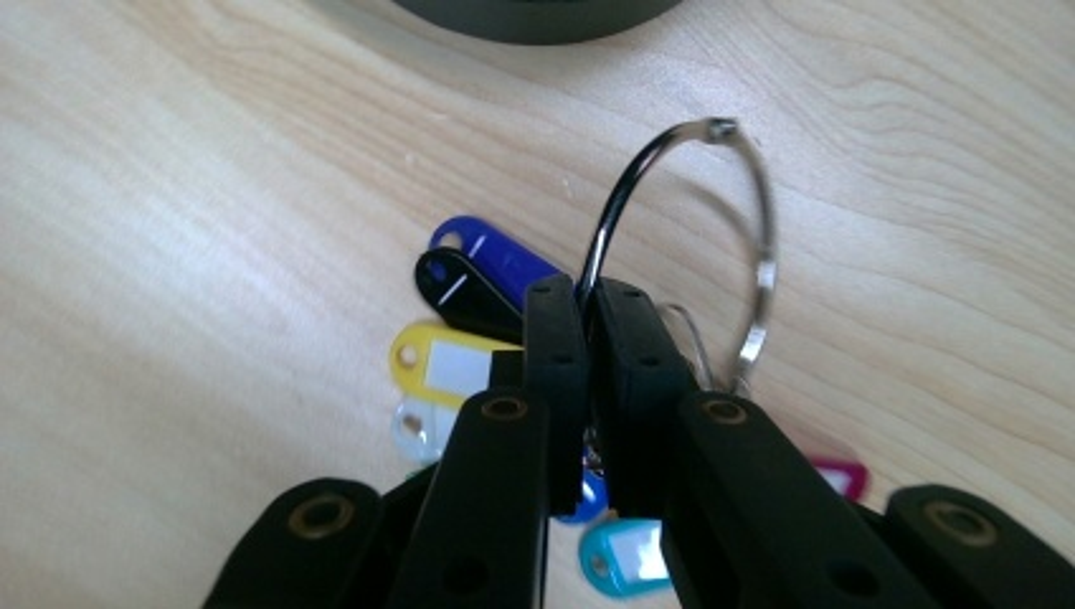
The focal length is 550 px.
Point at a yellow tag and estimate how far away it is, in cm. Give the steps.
Pixel: (442, 356)
Endpoints: (440, 402), (459, 331)
Size in pixels = sqrt((459 - 440)^2 + (402 - 331)^2) = 73 px
Actual size: about 1.9 cm
Depth = focal length * actual size / size in pixels = 550 * 1.9 / 73 = 14.3 cm
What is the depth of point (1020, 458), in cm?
17.7
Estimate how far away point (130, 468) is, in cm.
16.6
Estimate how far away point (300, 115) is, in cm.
15.6
